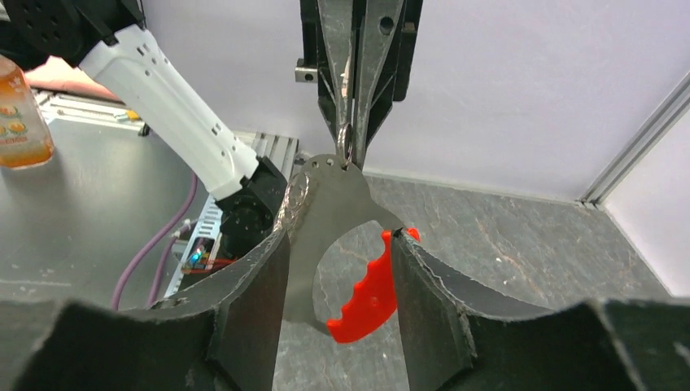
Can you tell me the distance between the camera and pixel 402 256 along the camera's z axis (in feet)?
0.388

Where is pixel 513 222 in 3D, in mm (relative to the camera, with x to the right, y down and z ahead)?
(339, 52, 697)

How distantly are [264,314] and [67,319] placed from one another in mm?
70

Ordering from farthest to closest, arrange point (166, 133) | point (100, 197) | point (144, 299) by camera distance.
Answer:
point (100, 197) → point (144, 299) → point (166, 133)

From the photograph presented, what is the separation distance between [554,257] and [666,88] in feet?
1.293

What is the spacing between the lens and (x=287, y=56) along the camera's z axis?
64.7 cm

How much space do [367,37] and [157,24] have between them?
23.18 inches

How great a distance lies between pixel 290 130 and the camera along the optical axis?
758 mm

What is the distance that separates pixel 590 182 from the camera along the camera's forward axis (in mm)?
832

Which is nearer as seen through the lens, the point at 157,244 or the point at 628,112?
the point at 157,244

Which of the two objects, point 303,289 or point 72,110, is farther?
point 72,110

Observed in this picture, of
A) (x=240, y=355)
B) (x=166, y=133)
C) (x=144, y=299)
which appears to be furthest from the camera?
(x=144, y=299)

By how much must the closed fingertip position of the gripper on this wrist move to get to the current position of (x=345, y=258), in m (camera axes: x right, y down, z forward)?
(0.005, 0.081, 0.406)

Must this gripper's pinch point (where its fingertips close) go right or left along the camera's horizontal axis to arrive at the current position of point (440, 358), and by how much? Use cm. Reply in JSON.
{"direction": "right", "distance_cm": 2.2}

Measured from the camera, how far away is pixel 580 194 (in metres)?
0.857

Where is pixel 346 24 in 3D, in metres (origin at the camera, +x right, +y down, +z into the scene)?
(0.002, -0.091, 0.185)

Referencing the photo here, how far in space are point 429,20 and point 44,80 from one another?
2.607ft

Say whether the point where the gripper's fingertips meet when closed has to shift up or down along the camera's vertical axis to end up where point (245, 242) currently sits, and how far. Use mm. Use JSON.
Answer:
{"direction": "down", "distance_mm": 44}

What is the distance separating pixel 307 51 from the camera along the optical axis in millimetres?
236

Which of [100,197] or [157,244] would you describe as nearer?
[157,244]

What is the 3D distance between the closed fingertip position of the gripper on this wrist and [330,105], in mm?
112

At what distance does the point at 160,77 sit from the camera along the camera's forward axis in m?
0.363

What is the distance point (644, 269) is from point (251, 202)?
74.0 cm

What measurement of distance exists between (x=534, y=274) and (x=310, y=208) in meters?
0.549

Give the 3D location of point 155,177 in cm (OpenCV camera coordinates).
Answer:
(-32.6, -3.2, 60.6)

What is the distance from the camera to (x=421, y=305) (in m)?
0.091

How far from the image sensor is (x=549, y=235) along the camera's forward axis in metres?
0.686
